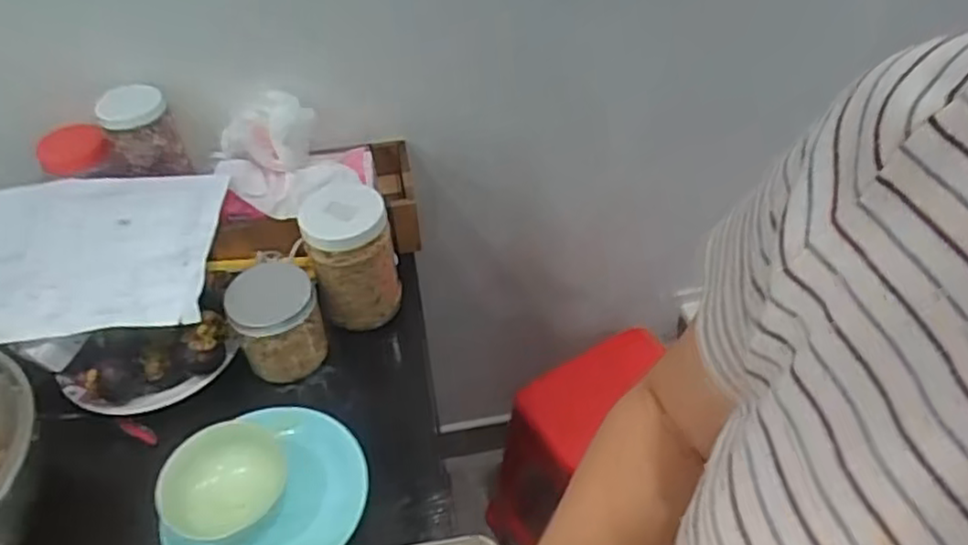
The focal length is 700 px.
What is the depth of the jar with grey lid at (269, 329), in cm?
72.7
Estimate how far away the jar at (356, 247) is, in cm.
75.5
